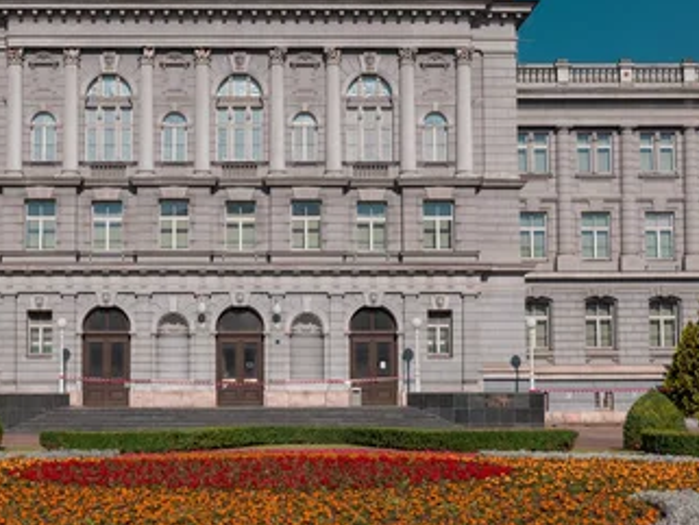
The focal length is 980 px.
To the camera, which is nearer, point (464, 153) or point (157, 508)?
point (157, 508)

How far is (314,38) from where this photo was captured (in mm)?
47261

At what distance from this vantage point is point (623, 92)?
5302 centimetres

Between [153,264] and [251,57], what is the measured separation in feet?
36.4

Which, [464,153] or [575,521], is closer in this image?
[575,521]

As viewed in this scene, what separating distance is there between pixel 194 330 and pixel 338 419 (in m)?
9.38

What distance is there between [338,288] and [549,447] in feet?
61.0

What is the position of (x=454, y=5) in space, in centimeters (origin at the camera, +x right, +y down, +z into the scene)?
(485, -1209, 4773)

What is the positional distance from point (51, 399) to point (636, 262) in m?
30.8

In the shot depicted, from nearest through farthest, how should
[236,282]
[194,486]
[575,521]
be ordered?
[575,521], [194,486], [236,282]

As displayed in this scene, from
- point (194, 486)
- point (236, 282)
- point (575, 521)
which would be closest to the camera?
point (575, 521)

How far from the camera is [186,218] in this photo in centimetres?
4585

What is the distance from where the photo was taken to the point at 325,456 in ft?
80.0

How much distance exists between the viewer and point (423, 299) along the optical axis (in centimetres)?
4610

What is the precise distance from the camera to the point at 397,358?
45.9m

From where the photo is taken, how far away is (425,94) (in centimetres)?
4806

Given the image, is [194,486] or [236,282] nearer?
[194,486]

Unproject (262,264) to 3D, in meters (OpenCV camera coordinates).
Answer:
(-4.02, 0.10, 45.09)

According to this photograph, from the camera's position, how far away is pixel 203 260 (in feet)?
147

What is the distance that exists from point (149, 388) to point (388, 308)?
1167 centimetres

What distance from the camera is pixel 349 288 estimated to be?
4558 cm

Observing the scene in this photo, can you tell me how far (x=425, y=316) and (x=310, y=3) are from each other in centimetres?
1567

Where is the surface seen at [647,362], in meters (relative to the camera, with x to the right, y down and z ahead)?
(15.26, 5.20, 52.23)
